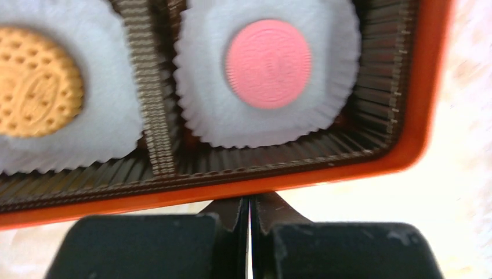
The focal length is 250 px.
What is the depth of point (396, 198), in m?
0.19
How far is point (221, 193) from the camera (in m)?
0.10
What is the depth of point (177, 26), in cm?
12.8
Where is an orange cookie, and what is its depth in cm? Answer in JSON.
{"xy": [42, 86], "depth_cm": 12.1}
